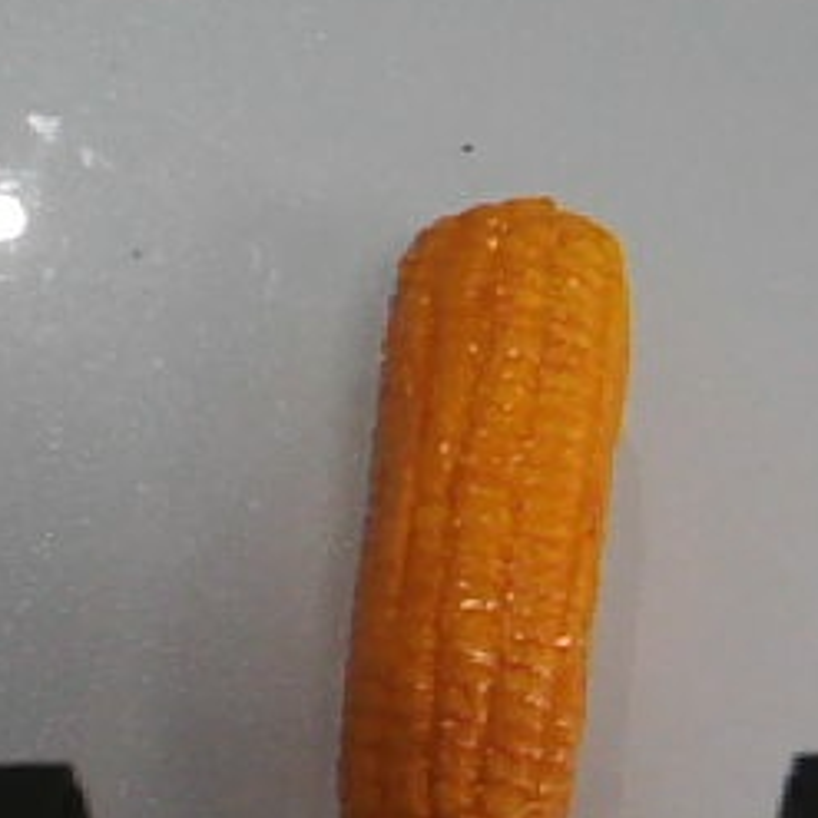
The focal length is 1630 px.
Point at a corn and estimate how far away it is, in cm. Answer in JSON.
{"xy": [508, 332], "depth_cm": 27.3}
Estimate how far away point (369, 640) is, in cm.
26.0
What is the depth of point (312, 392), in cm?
31.2
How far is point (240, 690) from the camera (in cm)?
28.6
